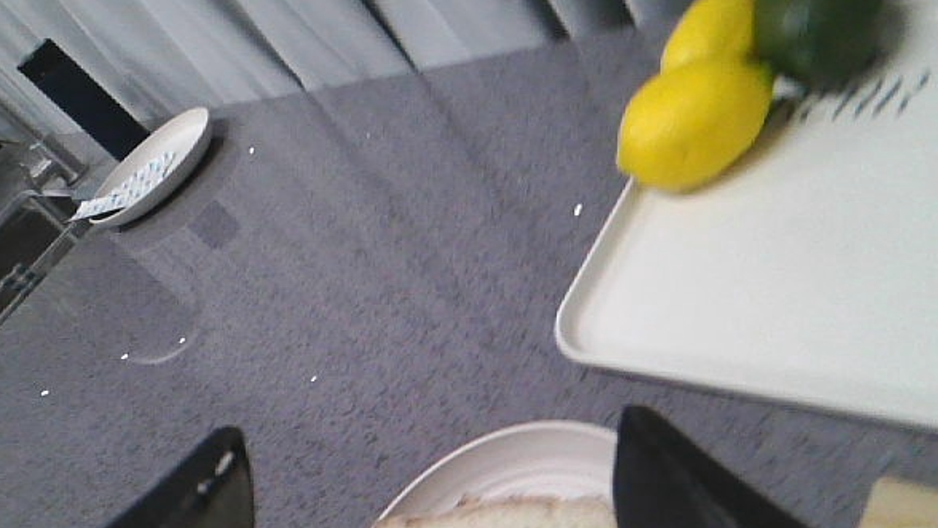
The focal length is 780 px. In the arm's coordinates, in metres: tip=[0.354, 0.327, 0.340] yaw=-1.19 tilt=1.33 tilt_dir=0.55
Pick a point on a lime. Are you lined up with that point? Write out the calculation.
Lime: at (819, 0)
Where the gripper would land if it went straight down: below the image
Offset right in the image ~ 0.139 m
Offset up in the image ~ 0.348 m
Image right, in the arm's axes = (cos(yaw), sin(yaw)) = (cos(-1.19), sin(-1.19)) = (0.372, -0.928)
Image up, in the arm's axes = (-sin(yaw), cos(yaw)) = (0.928, 0.372)
Move = offset right * image right + offset up * image up = 0.139 * (0.372, -0.928) + 0.348 * (0.928, 0.372) = (0.375, 0.000) m
Target = tip + move = (0.354, 0.327) + (0.375, 0.000) = (0.729, 0.327) m
Distance to move = sqrt(0.375**2 + 0.000**2) = 0.375 m
Lined up (within 0.02 m)? 0.375 >= 0.02, so no
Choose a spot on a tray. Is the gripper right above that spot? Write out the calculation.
Tray: at (780, 283)
Where the gripper would land if it went straight down: below the image
Offset right in the image ~ 0.054 m
Offset up in the image ~ 0.231 m
Image right, in the arm's axes = (cos(yaw), sin(yaw)) = (cos(-1.19), sin(-1.19)) = (0.372, -0.928)
Image up, in the arm's axes = (-sin(yaw), cos(yaw)) = (0.928, 0.372)
Move = offset right * image right + offset up * image up = 0.054 * (0.372, -0.928) + 0.231 * (0.928, 0.372) = (0.234, 0.036) m
Target = tip + move = (0.354, 0.327) + (0.234, 0.036) = (0.588, 0.363) m
Distance to move = sqrt(0.234**2 + 0.036**2) = 0.237 m
Lined up (within 0.02 m)? 0.237 >= 0.02, so no
